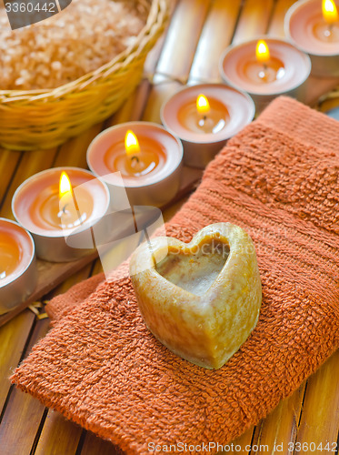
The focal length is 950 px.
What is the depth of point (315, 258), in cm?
33.7
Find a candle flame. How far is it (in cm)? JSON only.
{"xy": [64, 186], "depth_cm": 36.5}
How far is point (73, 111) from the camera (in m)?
0.39
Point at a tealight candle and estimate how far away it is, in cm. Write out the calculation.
Location: (63, 212)
Edge pixels: (32, 176), (93, 249)
Apparent size = √((93 - 32)² + (249 - 176)²) = 95 px
Physical size ≈ 3.7 cm
Depth = focal length · physical size / apparent size = 950 · 3.7 / 95 = 37.0 cm
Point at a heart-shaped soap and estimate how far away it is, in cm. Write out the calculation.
Location: (199, 292)
Edge pixels: (188, 243), (217, 367)
Apparent size = √((217 - 188)² + (367 - 243)²) = 127 px
Physical size ≈ 4.2 cm
Depth = focal length · physical size / apparent size = 950 · 4.2 / 127 = 31.4 cm
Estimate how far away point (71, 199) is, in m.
0.37
